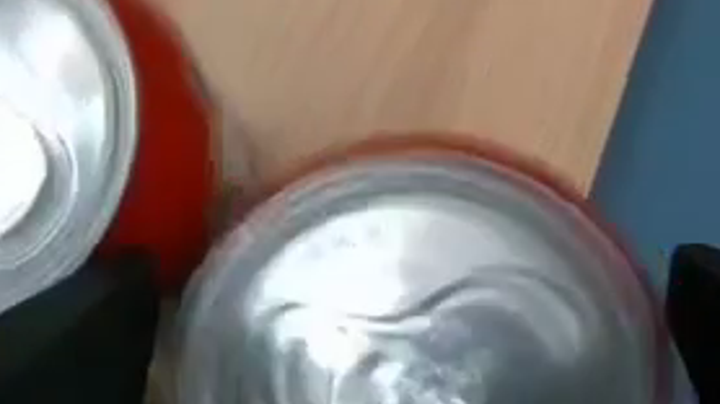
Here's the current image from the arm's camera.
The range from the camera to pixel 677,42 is 28.2 centimetres.
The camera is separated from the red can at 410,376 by 9.8 centimetres.
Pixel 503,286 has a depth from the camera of 10.0 centimetres.
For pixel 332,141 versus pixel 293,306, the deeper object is pixel 332,141.
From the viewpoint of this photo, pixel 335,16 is 23.7 centimetres away.
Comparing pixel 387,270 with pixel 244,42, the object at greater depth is pixel 244,42.
